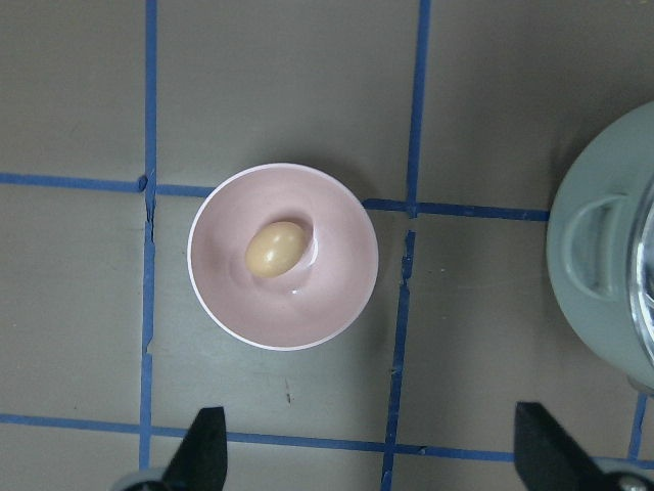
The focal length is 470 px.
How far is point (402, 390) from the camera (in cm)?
45.5
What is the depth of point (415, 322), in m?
0.446
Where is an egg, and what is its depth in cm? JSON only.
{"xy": [276, 250], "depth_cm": 39.5}
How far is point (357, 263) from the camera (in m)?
0.404
